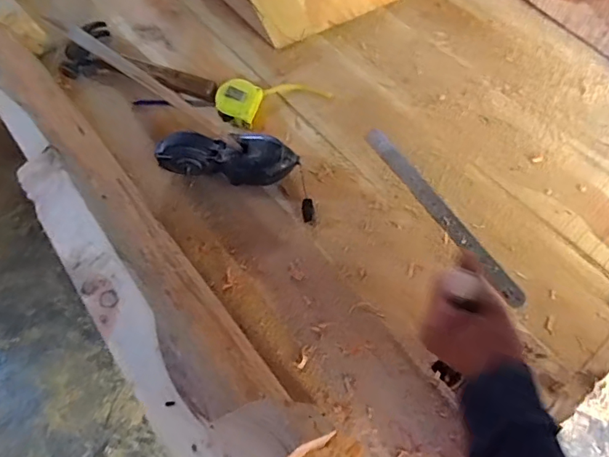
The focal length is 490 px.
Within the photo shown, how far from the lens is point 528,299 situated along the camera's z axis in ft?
2.171

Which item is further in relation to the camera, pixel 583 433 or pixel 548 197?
pixel 583 433

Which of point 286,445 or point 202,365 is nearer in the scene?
point 286,445

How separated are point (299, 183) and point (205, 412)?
40.0cm

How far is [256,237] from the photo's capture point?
697 mm

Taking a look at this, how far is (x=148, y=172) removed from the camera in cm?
73.6

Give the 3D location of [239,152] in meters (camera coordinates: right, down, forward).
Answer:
(-0.091, -0.106, 0.685)

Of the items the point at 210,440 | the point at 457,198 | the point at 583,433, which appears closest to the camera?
the point at 210,440

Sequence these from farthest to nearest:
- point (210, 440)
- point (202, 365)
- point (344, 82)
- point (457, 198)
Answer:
point (344, 82), point (457, 198), point (202, 365), point (210, 440)

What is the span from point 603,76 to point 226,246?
2.198 ft

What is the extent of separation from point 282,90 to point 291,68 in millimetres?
50

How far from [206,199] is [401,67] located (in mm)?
392

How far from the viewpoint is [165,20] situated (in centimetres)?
88.5

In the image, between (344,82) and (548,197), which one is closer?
(548,197)

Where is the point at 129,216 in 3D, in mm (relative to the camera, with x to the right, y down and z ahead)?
(-211, -14, 596)

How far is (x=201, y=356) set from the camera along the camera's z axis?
0.462 metres

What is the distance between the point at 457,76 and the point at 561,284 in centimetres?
37.0

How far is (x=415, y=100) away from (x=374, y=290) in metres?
0.330

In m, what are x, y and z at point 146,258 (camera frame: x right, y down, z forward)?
(-0.179, 0.035, 0.561)

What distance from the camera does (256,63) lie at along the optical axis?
0.831 m

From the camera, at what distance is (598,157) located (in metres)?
0.749

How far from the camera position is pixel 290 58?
2.717 ft

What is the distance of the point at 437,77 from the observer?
31.96 inches
